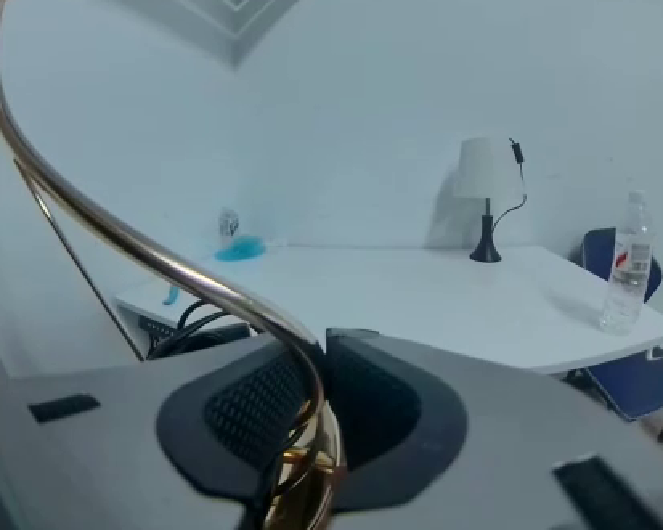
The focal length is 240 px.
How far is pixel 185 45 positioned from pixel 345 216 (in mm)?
881

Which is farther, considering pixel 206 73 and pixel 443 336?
pixel 206 73

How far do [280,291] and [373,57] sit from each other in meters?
0.860

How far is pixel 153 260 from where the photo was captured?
0.261 ft

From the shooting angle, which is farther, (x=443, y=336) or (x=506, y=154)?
(x=506, y=154)

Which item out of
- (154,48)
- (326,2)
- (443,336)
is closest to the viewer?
(443,336)

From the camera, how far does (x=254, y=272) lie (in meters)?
0.704

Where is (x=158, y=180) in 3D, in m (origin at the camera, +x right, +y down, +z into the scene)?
(-0.522, -0.231, 0.593)

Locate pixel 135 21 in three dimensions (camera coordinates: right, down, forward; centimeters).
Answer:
(-59.2, -68.7, 35.2)

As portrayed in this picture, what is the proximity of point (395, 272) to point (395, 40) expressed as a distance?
0.817 m

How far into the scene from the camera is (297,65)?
0.735 meters

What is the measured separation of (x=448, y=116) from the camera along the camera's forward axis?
27.03 inches

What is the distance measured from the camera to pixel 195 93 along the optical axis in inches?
25.41

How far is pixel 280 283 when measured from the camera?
62.7 cm

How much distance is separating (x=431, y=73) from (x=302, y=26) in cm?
56.0

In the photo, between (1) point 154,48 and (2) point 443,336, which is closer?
(2) point 443,336

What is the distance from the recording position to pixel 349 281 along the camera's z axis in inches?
24.47

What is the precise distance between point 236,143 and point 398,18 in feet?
2.743

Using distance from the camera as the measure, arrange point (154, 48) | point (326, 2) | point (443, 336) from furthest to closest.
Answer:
1. point (326, 2)
2. point (154, 48)
3. point (443, 336)

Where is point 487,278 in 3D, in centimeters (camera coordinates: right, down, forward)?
(39.0, 4.8, 56.9)

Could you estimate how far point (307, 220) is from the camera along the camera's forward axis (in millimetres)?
927

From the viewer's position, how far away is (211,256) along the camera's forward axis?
83.4cm

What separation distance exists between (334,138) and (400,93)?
0.955ft
